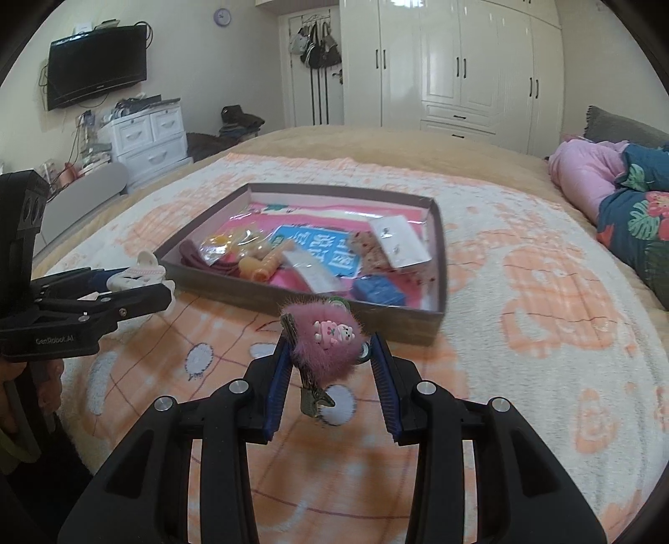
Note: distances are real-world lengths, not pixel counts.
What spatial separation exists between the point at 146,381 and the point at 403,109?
2.77 metres

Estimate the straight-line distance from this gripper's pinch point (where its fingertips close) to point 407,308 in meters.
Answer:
0.07

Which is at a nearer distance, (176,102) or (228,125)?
(176,102)

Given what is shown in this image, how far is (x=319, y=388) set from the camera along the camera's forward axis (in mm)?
102

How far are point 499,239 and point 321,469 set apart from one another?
34.8cm

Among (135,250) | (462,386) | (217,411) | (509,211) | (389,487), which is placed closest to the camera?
(217,411)

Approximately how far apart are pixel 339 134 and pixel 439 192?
848mm

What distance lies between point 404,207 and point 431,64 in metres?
2.52

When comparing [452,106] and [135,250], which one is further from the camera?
[452,106]

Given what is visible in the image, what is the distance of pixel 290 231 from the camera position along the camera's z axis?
330 millimetres

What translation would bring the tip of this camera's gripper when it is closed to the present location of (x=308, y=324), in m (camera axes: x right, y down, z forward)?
(-0.011, -0.016, -0.025)

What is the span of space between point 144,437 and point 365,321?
0.16 metres

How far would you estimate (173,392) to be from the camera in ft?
0.50

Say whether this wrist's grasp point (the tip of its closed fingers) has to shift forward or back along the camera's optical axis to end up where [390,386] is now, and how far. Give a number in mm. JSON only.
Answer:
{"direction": "back", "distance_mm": 51}

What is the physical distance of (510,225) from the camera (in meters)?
0.34

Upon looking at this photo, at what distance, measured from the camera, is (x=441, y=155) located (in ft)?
2.57

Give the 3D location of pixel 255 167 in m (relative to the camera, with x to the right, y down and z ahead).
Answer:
(-0.204, -0.287, 0.621)

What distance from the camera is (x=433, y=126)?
211.5cm

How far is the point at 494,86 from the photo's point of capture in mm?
1599

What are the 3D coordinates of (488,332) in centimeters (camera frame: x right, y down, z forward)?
(13.5, 4.9, 18.9)

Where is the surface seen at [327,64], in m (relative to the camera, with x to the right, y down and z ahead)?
(-0.060, -2.528, 2.323)

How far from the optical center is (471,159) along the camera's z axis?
78.3 centimetres

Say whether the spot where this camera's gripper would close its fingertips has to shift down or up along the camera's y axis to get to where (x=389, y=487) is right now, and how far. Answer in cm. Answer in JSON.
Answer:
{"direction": "down", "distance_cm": 8.2}

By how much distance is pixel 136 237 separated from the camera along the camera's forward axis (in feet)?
1.18

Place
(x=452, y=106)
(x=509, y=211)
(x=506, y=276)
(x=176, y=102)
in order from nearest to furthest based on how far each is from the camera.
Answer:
(x=506, y=276)
(x=509, y=211)
(x=176, y=102)
(x=452, y=106)

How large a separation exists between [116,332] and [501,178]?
2.972 feet

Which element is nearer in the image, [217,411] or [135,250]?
[217,411]
